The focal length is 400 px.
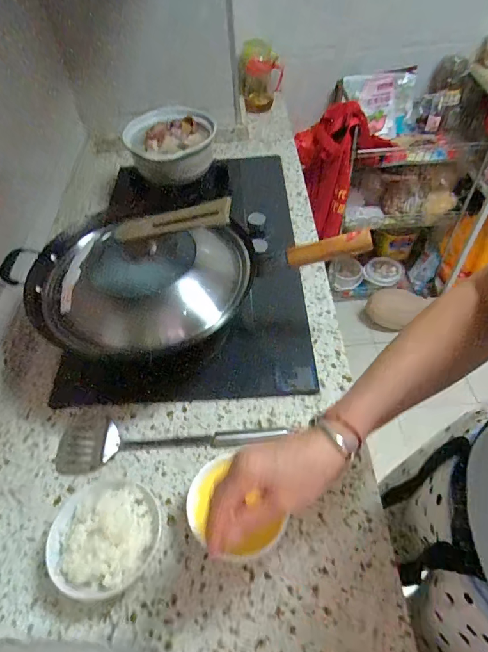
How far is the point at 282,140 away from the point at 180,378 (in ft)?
2.704

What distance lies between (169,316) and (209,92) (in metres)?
0.857

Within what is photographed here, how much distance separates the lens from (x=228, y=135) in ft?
3.675

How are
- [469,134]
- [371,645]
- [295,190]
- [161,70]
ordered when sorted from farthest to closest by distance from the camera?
[469,134]
[161,70]
[295,190]
[371,645]

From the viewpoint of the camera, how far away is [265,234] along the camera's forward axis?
85.7cm

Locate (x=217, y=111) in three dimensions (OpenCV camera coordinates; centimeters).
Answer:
(-8.2, -64.9, 121.8)

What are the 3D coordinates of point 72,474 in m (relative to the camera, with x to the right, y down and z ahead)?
(-0.252, 0.219, 0.586)

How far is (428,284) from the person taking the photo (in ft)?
5.757

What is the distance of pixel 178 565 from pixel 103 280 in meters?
0.409

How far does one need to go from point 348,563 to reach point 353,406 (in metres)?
0.243

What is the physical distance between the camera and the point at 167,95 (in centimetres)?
126.9

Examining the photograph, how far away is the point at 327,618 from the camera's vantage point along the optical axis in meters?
0.464

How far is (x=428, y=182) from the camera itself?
1421 millimetres

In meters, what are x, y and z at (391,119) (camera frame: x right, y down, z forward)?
(0.485, -0.677, 1.324)

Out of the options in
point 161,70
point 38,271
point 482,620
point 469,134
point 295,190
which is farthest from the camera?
point 469,134

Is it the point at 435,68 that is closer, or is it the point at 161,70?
the point at 161,70

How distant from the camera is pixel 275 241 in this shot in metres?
0.851

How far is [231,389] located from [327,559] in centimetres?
26.9

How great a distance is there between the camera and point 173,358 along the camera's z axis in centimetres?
62.0

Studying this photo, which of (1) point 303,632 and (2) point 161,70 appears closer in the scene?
(1) point 303,632

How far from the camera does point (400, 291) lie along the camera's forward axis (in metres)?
1.641

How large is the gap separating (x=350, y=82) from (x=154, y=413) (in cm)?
126.8

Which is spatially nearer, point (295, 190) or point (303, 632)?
point (303, 632)
